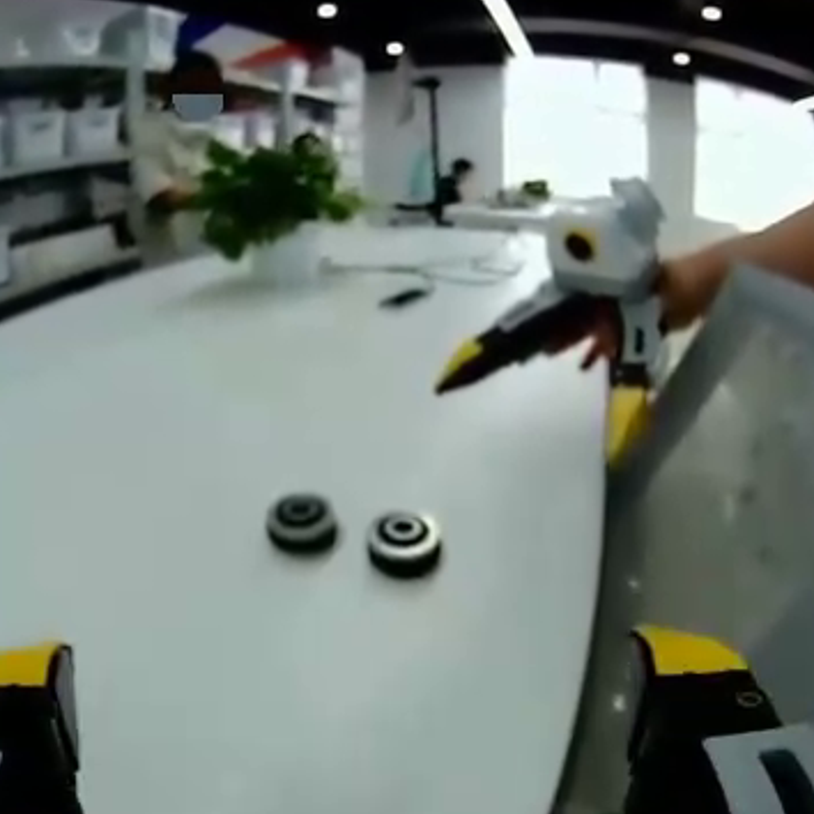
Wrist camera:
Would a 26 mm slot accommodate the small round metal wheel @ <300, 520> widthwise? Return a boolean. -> False
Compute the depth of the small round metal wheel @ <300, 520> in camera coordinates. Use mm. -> 282
